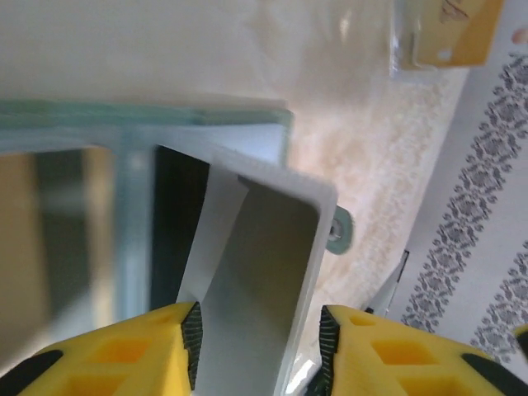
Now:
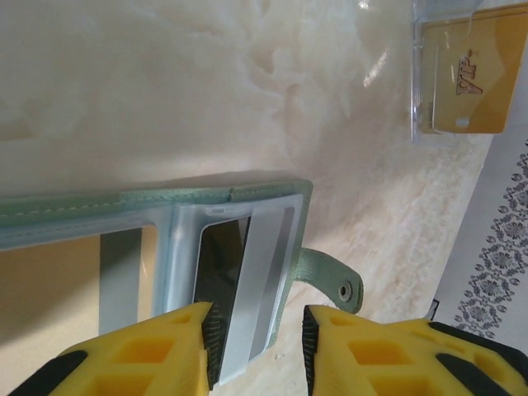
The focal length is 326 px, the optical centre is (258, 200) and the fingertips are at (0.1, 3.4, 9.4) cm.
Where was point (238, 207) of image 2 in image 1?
[209, 131]
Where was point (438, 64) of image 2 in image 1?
out of view
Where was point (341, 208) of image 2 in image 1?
[322, 147]
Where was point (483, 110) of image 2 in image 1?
[467, 39]
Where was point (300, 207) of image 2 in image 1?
[280, 140]
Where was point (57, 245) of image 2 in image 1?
out of view
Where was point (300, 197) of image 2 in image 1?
[280, 128]
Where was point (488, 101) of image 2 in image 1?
[473, 28]
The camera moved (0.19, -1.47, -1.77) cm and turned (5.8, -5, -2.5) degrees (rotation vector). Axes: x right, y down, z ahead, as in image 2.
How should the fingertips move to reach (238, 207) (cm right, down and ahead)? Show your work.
In image 1: (209, 131)
Lens distortion: small
Corrected for the turn = (209, 131) rotated by (-5.8, 5, 2.5) degrees = (241, 164)
Disparity in y = 164 - 207 = -43 px
Pixels from centre = 164 - 200 = -36 px
Depth = (focal length * move down - pixels from centre * move ahead) / disparity = (326 * (-1.47) - (-36) * (-1.77)) / (-43) = (-479.22 - 63.72) / (-43) = -542.94 / (-43) = 12.6 cm
Right of the camera = (x - centre x) * depth / focal length = (238 - 258) * 12.6 / 326 = -0.8 cm
Down from the camera = (y - centre y) * depth / focal length = (207 - 200) * 12.6 / 326 = 0.3 cm
From the fingertips = (right, down, depth) - fingertips = (-0.8, 0.3, 12.6) - (0.1, 3.4, 9.4) = (-0.9, -3.1, 3.2) cm
Between the fingers? no
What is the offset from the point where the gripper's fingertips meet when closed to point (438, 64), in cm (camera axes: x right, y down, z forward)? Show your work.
In image 1: out of view, so can't triangulate
Depth ~ 21.0 cm
Right of the camera ~ 11.8 cm
Down from the camera ~ -8.9 cm
From the fingertips = (right, down, depth) - fingertips = (11.8, -8.9, 21.0) - (0.1, 3.4, 9.4) = (11.7, -12.3, 11.6) cm
Between the fingers? no
